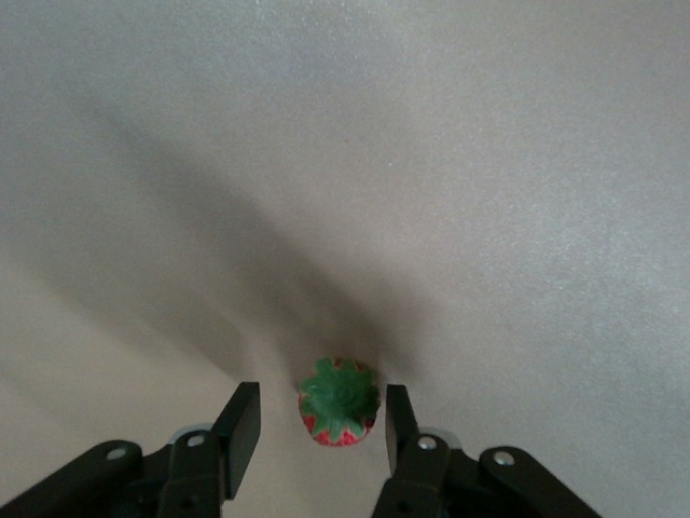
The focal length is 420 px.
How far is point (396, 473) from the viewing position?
10.0 cm

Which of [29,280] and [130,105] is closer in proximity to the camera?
[130,105]

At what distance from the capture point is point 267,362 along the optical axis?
0.172m

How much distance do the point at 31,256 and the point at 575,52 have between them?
0.219m

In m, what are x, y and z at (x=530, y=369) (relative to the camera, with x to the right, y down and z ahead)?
(0.069, 0.040, 0.157)

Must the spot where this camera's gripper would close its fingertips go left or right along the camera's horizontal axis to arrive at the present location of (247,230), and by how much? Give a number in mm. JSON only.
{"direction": "left", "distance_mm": 28}

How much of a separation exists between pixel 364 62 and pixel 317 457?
0.157 m

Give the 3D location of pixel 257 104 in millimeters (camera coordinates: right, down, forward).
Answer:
(-32, -56, 147)

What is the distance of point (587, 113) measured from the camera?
5.24 inches

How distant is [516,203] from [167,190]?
128 millimetres

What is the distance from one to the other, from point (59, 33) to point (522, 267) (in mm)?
187

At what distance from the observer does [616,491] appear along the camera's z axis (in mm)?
165

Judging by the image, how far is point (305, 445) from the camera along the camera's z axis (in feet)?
0.587

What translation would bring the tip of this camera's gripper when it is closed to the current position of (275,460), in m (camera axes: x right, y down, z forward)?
(-0.022, 0.024, 0.019)

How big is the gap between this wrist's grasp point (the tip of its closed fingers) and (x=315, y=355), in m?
0.026

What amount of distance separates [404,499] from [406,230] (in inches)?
3.50

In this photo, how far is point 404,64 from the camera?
0.450 feet

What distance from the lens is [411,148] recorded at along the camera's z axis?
14.3cm

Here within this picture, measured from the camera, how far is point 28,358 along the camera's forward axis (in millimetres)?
188

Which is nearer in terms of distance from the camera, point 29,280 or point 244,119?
point 244,119

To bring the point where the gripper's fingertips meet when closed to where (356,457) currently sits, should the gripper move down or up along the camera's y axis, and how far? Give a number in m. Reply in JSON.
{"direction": "down", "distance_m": 0.020}

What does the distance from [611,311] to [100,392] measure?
21.4cm

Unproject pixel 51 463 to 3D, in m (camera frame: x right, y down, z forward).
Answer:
(-0.144, 0.097, 0.201)

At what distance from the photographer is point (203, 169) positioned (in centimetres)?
15.6

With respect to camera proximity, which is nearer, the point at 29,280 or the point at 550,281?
the point at 550,281
